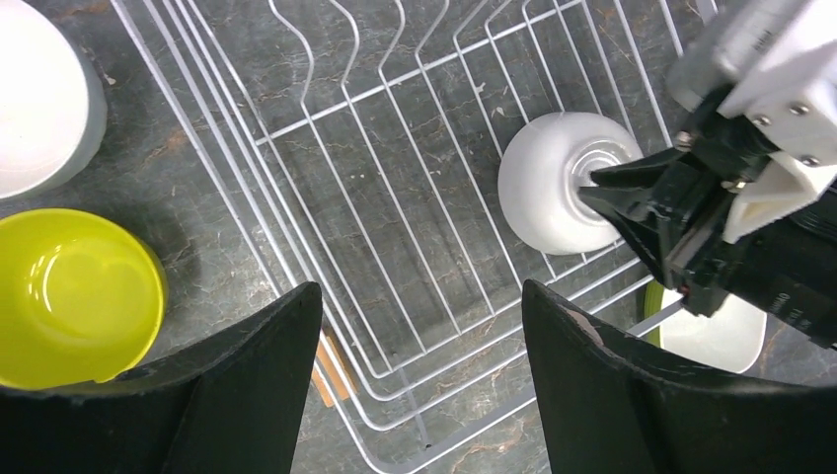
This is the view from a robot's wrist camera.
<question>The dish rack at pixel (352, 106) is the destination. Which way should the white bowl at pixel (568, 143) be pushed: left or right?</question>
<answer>left</answer>
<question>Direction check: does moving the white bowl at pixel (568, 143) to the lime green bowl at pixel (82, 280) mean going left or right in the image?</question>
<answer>left</answer>
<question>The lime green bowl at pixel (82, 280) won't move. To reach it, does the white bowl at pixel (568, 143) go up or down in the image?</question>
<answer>down</answer>
